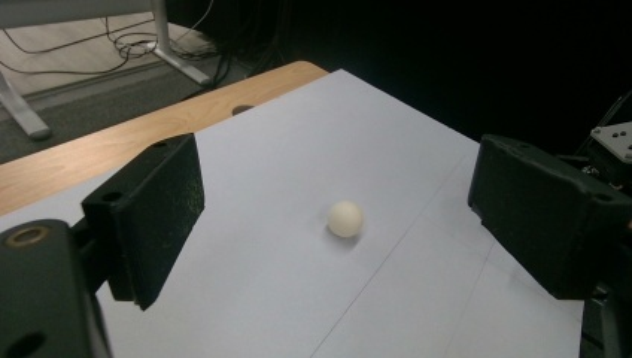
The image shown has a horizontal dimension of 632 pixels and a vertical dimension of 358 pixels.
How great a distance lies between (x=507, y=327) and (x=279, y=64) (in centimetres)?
155.1

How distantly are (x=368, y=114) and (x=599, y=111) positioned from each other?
0.732 meters

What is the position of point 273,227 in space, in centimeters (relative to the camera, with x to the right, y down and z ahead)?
(-4.7, 5.4, 35.8)

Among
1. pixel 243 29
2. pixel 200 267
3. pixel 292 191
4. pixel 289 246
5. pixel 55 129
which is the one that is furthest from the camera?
pixel 243 29

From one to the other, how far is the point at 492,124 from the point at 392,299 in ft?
3.216

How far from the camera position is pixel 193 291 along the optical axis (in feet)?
0.950

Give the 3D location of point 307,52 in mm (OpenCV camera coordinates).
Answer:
(-40, -644, 1649)

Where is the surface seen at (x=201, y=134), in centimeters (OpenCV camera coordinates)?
(-15.7, -6.1, 44.7)

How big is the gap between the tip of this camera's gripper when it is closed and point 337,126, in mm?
430

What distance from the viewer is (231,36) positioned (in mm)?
1897

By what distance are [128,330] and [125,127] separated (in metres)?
0.309

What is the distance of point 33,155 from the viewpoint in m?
0.393

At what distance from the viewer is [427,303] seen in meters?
0.329

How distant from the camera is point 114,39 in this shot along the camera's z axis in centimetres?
199.9

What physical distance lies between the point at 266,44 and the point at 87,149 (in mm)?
1561

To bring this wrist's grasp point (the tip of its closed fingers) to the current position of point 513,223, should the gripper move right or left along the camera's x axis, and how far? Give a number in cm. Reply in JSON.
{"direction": "right", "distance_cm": 4.7}

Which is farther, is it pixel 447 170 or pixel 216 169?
pixel 447 170

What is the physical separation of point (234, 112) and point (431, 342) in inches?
17.00

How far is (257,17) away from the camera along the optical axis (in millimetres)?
1729

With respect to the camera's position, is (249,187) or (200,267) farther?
(249,187)

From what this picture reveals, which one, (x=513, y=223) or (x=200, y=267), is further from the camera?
(x=200, y=267)

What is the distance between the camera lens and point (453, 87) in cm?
117.4

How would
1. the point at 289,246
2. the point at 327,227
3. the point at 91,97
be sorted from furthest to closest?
the point at 91,97 > the point at 327,227 > the point at 289,246

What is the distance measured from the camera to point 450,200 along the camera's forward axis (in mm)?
453

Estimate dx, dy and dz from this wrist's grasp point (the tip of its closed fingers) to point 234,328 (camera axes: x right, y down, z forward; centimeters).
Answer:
(-7.4, 13.2, 16.6)

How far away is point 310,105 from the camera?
1.837 ft

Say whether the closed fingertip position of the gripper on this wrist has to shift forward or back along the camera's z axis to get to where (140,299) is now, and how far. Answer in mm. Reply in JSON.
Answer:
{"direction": "back", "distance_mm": 37}
